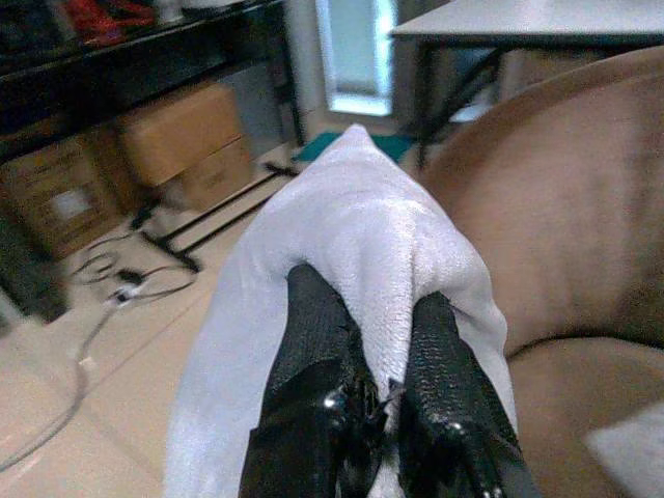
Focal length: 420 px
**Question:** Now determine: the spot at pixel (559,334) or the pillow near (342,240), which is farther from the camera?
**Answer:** The spot at pixel (559,334)

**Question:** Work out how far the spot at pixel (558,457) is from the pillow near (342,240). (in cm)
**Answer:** 50.4 centimetres

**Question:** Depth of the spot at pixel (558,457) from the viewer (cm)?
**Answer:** 45.4 centimetres

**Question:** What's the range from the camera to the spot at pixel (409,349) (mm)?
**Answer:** 63 millimetres

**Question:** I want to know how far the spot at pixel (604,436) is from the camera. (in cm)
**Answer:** 46.5 centimetres

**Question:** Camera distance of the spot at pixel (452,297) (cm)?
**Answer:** 8.3 centimetres

